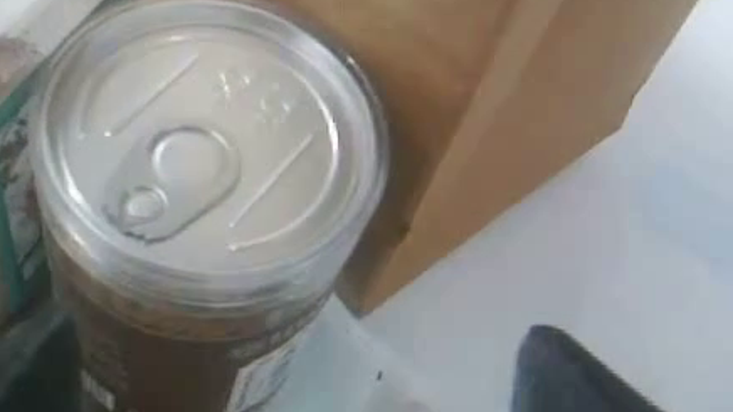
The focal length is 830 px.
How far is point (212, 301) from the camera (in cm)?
15.5
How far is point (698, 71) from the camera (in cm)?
38.8
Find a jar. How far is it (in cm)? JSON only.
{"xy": [210, 140], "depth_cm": 16.2}
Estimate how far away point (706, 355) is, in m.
0.301
